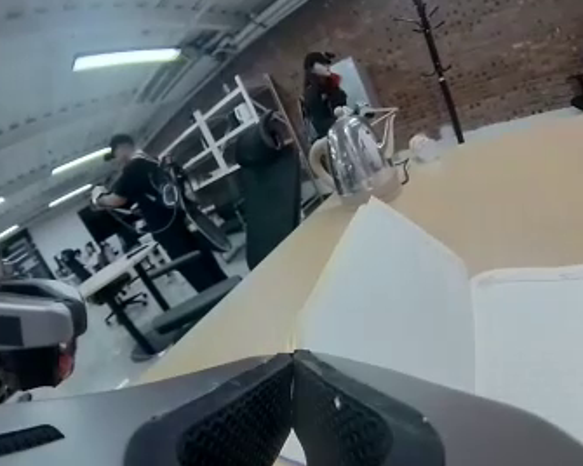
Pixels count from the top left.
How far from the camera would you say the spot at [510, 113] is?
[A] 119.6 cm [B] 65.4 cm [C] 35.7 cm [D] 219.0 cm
[D] 219.0 cm
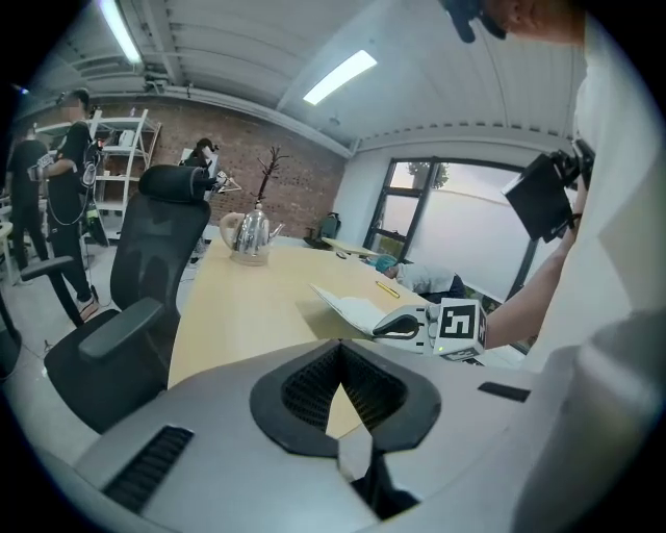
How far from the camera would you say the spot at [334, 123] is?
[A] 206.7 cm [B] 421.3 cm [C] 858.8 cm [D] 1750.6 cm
[A] 206.7 cm
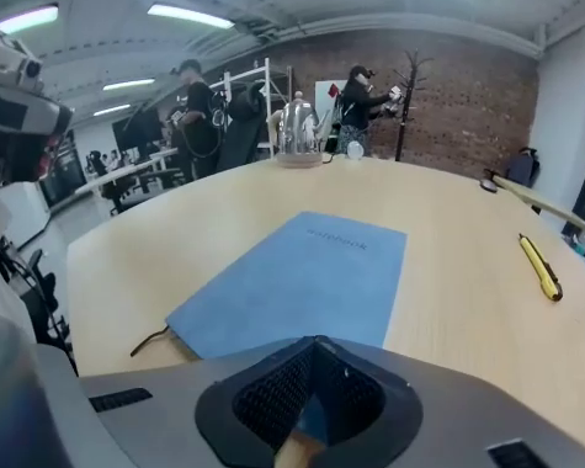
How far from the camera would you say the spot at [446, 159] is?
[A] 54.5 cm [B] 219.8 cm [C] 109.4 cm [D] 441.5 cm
[B] 219.8 cm
